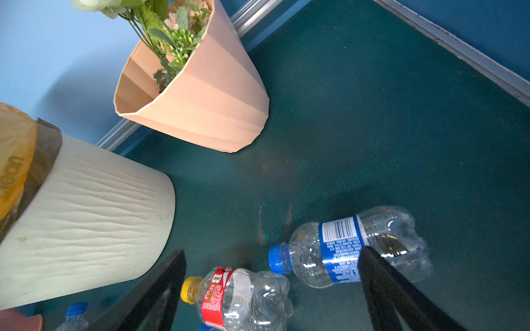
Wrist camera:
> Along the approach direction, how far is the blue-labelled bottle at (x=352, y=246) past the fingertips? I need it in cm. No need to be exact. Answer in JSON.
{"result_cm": 5}
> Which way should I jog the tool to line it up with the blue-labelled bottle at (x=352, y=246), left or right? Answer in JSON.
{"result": "right"}
